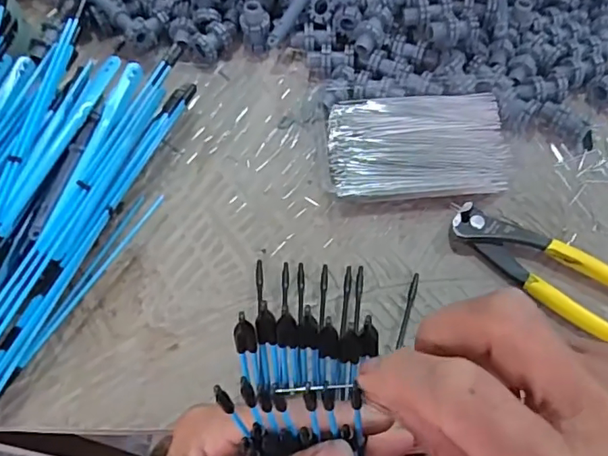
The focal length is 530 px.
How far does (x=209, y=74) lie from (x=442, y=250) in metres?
0.24

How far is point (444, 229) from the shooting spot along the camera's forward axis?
367 millimetres

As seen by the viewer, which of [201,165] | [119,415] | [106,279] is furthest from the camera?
[201,165]

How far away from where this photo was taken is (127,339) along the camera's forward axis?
34.0cm

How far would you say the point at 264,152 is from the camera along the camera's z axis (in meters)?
0.41

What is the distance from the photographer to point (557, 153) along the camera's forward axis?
15.44 inches

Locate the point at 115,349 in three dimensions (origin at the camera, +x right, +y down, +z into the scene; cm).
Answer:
(-11.5, 7.6, 33.7)

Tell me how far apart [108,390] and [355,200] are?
0.20 meters

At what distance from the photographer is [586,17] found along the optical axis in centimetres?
43.6

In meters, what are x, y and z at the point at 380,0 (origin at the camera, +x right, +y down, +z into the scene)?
(0.061, -0.178, 0.425)

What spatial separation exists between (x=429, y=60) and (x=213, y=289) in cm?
24.6

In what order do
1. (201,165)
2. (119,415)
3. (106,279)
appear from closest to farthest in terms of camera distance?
(119,415) < (106,279) < (201,165)

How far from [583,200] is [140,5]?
389mm

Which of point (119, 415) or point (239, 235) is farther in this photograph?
point (239, 235)

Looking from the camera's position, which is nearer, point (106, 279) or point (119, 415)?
point (119, 415)

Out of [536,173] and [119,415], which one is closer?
[119,415]

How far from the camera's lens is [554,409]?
0.14 meters

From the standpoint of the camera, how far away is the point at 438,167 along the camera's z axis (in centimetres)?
38.4

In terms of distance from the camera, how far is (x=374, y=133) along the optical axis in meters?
0.39

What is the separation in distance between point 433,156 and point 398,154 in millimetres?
26

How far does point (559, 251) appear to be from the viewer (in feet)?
1.10

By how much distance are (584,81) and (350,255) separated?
236 millimetres

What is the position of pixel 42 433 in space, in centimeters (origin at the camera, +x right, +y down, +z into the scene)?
(-15.0, 11.9, 31.6)
